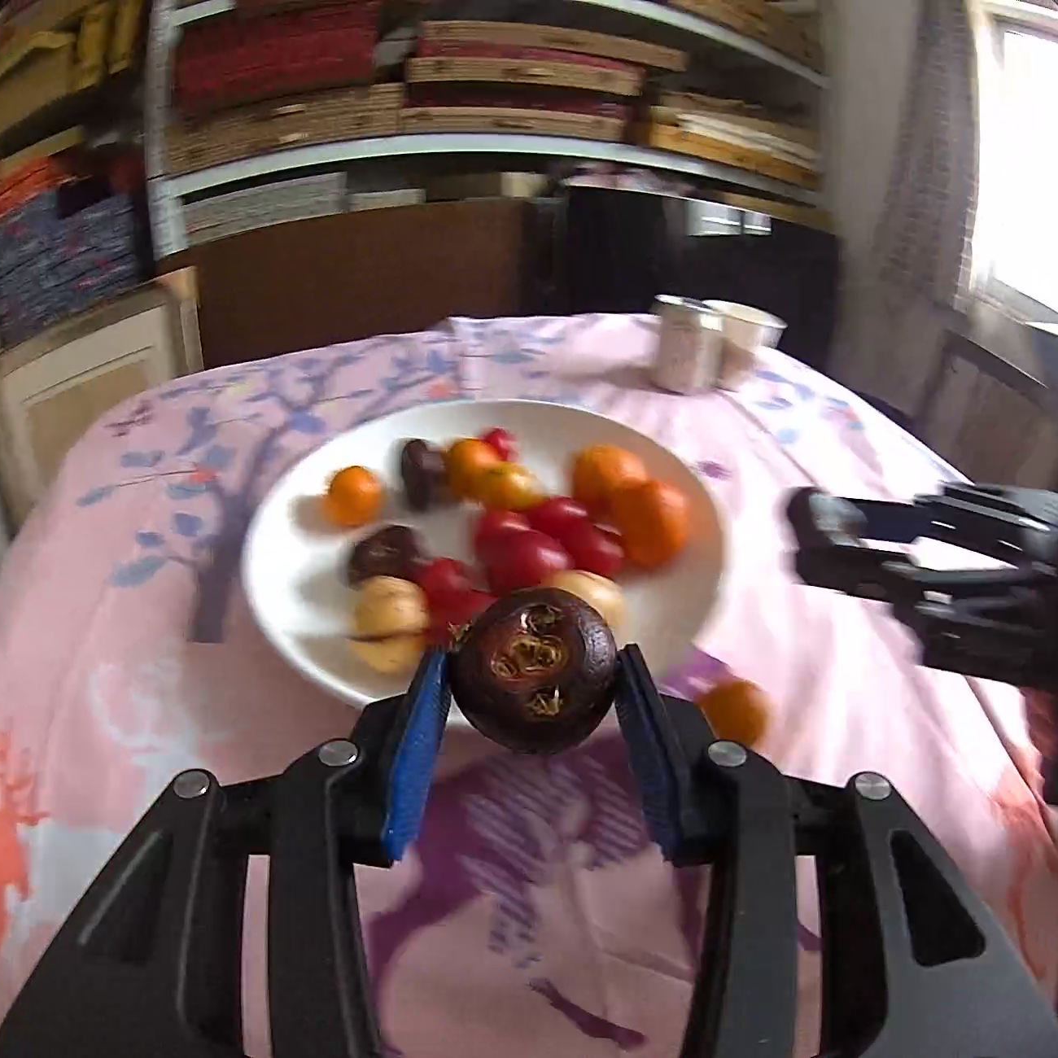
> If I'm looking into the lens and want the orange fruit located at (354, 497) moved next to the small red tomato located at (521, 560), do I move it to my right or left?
Left.
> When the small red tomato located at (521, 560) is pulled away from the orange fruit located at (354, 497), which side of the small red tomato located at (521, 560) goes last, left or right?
Left.
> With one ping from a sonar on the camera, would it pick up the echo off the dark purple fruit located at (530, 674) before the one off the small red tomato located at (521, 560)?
Yes.
